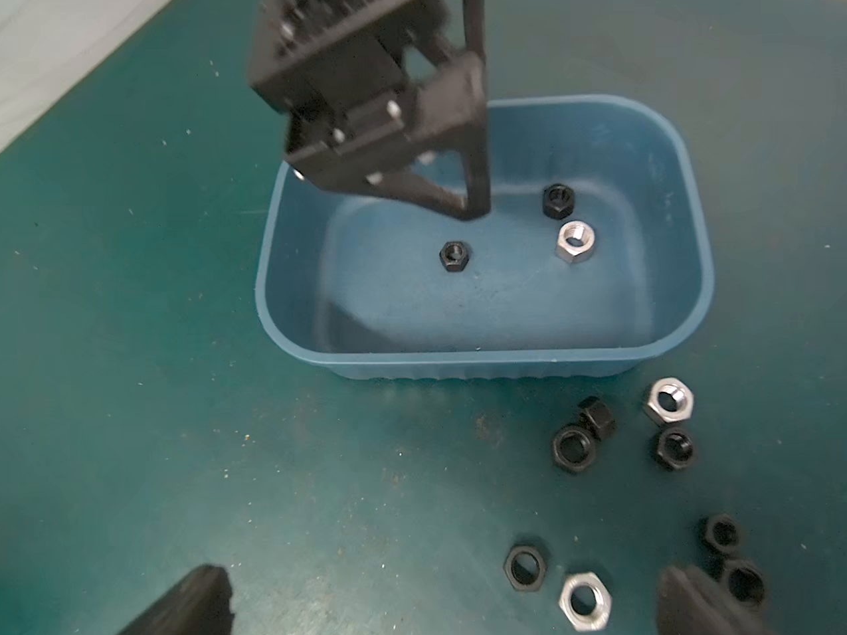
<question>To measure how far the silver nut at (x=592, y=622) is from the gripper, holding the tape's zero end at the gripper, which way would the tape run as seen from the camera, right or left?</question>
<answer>right</answer>
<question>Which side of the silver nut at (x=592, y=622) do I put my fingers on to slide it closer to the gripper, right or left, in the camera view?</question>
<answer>right</answer>
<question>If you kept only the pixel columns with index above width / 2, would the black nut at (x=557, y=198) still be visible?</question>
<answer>yes</answer>
